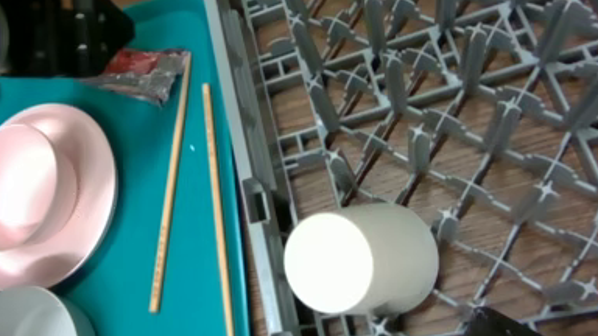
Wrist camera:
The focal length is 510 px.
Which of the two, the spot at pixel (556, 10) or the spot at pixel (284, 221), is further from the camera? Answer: The spot at pixel (284, 221)
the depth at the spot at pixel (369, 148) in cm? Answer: ~39.1 centimetres
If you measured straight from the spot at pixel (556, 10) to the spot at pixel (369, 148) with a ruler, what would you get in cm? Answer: ~14.5 centimetres
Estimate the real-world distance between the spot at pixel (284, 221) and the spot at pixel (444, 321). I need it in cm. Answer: ~12.8 centimetres
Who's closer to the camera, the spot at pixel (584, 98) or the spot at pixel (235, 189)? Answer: The spot at pixel (584, 98)
